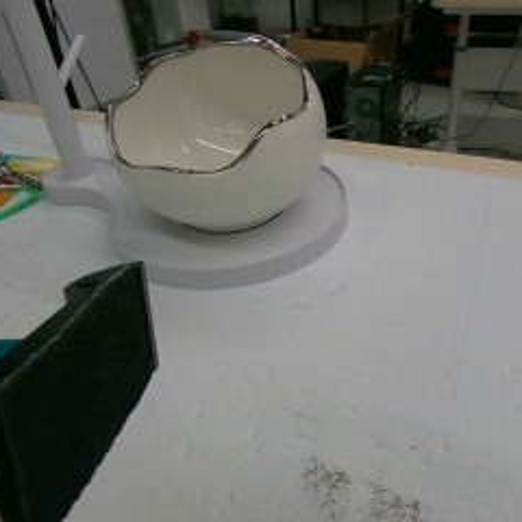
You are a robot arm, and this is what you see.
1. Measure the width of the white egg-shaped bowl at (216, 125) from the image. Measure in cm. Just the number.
12.0
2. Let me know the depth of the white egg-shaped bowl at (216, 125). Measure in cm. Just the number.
32.5
